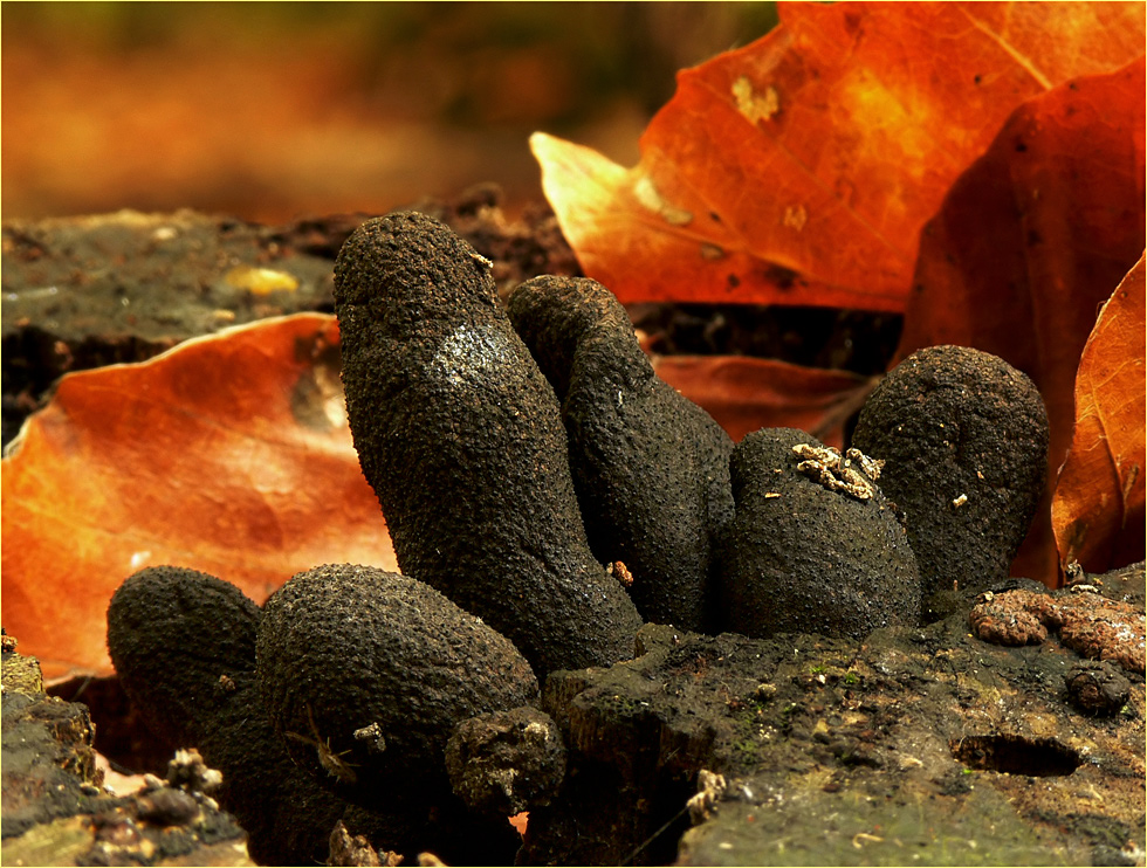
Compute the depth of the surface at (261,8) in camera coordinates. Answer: Close to 38.7cm.
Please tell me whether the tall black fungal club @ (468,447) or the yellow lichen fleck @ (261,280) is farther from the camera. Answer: It's the yellow lichen fleck.
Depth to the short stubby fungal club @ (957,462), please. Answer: Close to 19.2cm.
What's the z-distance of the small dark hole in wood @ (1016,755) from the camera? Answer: Somewhere near 16.8cm.
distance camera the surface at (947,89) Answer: Estimated at 23.7cm.
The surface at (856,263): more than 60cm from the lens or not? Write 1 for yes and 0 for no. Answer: 0
